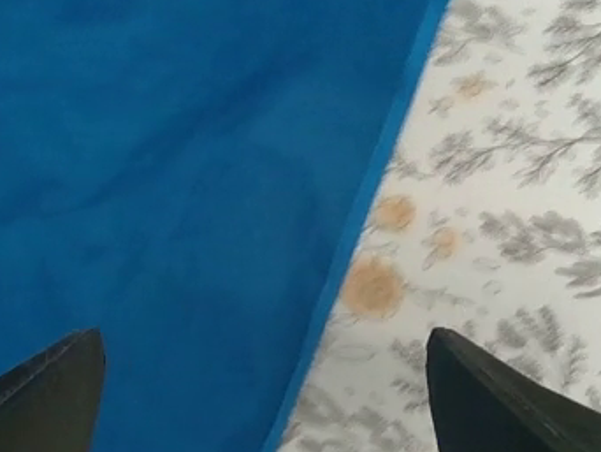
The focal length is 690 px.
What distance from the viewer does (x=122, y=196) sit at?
0.37 m

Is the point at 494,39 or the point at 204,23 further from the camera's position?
the point at 204,23

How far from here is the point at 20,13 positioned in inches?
15.37

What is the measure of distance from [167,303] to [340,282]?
0.296 feet

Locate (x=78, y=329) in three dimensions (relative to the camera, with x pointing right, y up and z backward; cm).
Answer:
(-11.9, -5.6, -36.3)

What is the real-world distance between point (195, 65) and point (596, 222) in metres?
0.21

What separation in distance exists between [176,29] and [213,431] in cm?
21.1

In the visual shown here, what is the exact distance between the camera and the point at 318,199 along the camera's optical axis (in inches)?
13.56

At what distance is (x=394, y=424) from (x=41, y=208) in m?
0.22

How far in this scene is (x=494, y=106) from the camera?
0.33 m

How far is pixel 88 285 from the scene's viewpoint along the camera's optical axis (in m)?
0.36

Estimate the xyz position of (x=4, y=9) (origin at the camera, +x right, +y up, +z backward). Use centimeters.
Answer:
(-17.0, 12.4, -39.3)

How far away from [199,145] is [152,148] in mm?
27

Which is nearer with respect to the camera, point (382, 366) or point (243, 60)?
point (382, 366)

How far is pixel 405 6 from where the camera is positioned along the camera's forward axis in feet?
1.14

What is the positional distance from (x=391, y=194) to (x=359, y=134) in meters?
0.03

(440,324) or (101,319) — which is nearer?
(440,324)

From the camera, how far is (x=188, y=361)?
0.35 metres

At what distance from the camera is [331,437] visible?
33.0 cm

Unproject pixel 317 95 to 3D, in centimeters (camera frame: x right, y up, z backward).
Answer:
(0.8, 6.5, -35.0)

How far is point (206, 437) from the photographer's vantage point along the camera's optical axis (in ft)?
1.12
